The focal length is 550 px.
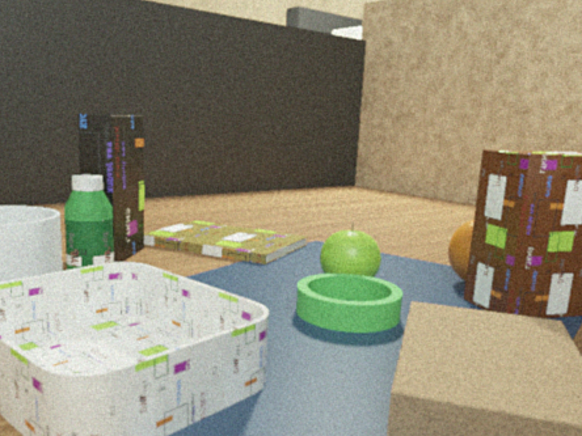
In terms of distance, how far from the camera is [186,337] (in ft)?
1.363

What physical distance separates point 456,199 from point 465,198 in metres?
0.024

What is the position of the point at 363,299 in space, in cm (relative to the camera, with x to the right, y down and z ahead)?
(7.0, 7.9, 53.1)

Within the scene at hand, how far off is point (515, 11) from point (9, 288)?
45.53 inches

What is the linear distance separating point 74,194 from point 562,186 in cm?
46.3

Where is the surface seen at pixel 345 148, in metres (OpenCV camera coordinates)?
(0.147, -0.188, 1.512)

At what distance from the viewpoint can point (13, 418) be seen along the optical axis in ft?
0.938

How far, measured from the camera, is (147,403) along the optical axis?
27.5 centimetres

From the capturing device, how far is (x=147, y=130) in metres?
1.119

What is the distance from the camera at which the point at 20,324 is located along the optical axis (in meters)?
0.393

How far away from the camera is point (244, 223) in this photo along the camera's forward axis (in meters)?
0.917

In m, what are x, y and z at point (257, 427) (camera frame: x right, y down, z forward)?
(-0.019, 0.118, 0.302)

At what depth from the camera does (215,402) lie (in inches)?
12.35

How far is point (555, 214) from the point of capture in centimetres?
49.3

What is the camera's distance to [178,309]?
421 mm
